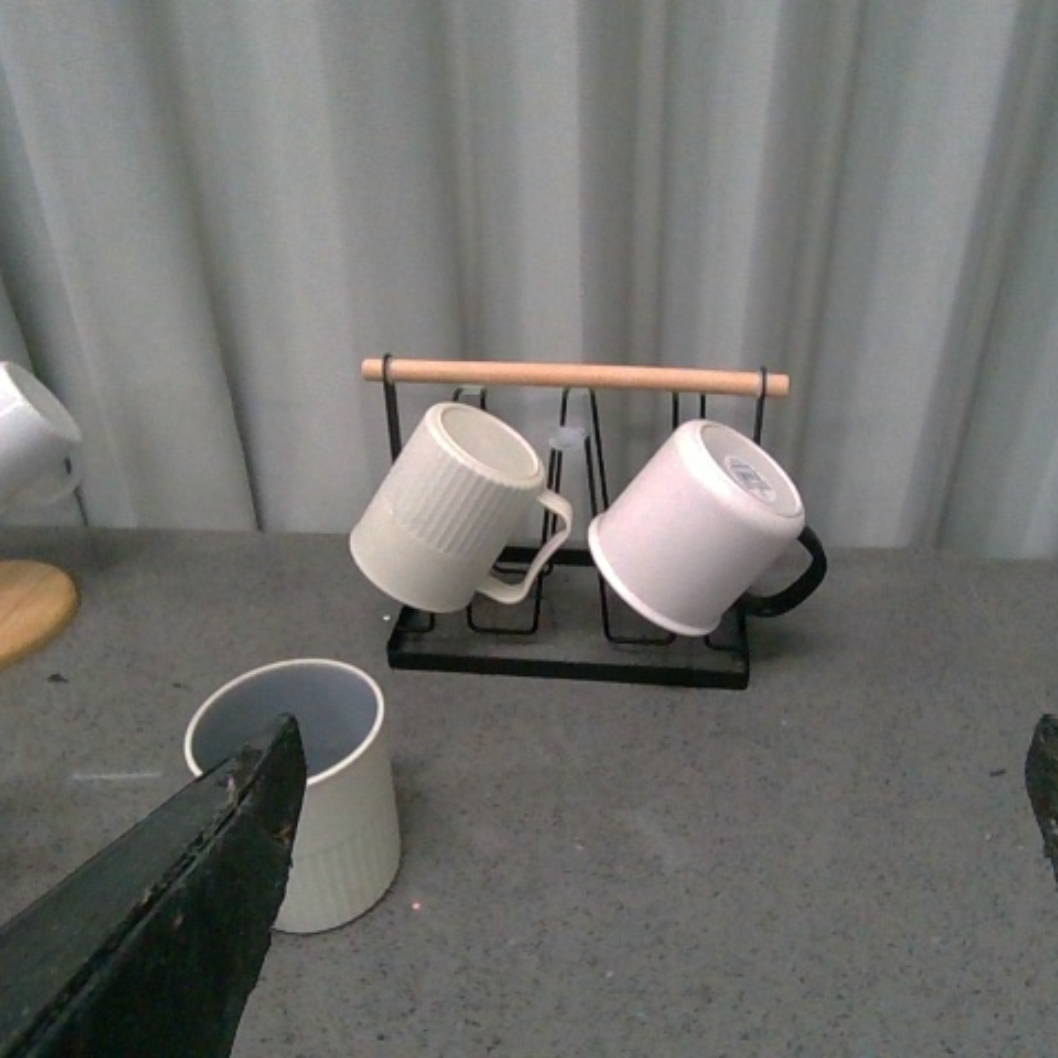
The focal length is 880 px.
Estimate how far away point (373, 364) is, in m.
0.521
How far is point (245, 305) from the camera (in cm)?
63.1
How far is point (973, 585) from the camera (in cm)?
64.5
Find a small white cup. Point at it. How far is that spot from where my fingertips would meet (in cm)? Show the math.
Where the fingertips would meet: pixel (645, 736), depth ~ 10.0 cm
Small white cup: pixel (450, 505), depth ~ 46.8 cm
Ahead = object depth - fingertip depth = 46.8 - 10.0 = 36.8 cm
Right of the fingertips ~ -7.5 cm
Down from the fingertips ~ -4.0 cm
Straight-line distance = sqrt(ahead**2 + right**2 + down**2) = sqrt(36.8**2 + (-7.5)**2 + (-4.0)**2) = 37.8 cm
